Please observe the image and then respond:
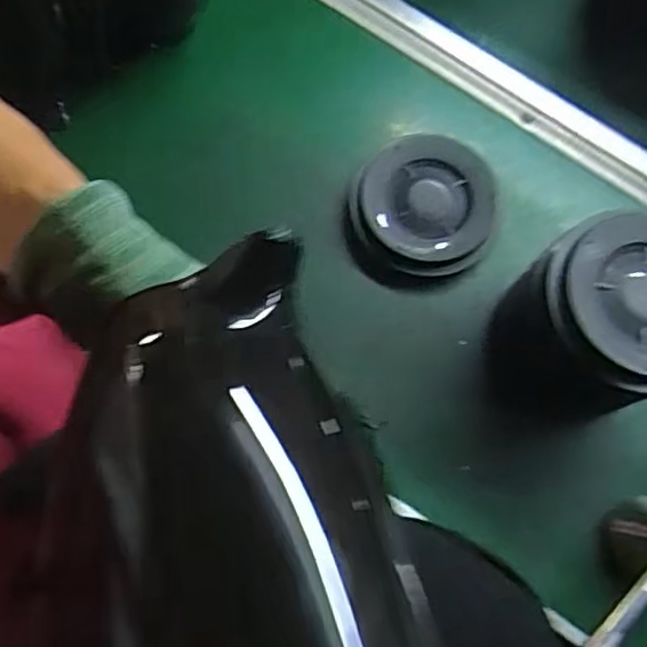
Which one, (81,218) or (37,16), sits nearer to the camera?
(81,218)

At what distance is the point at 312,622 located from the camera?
0.282 metres

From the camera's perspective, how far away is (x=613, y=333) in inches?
17.16

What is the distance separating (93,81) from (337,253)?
268 mm

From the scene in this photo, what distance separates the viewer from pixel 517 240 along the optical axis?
56.4 centimetres

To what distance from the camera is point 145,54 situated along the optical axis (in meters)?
0.588

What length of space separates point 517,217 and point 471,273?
0.066 m

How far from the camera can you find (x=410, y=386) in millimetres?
545

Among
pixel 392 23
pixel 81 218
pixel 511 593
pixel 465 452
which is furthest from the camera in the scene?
pixel 392 23

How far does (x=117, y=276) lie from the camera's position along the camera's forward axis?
26.6cm

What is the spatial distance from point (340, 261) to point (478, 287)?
0.372ft

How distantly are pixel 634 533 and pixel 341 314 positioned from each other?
0.894 ft

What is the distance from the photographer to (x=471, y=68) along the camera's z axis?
1.981 ft

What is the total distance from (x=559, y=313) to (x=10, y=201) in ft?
1.104

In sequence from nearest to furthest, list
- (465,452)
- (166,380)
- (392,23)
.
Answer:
(166,380) < (465,452) < (392,23)

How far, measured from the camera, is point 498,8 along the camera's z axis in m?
0.688

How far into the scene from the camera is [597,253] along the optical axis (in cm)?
44.5

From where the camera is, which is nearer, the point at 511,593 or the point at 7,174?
the point at 7,174

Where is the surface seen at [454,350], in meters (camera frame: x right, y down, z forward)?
(0.105, 0.022, 0.549)

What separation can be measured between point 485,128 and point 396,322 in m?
0.194

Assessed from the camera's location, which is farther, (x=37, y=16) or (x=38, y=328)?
(x=37, y=16)

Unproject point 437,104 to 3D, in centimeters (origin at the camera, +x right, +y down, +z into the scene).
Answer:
(9.8, -18.9, 59.3)

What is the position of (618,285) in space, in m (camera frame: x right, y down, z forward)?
(0.190, -0.025, 0.442)
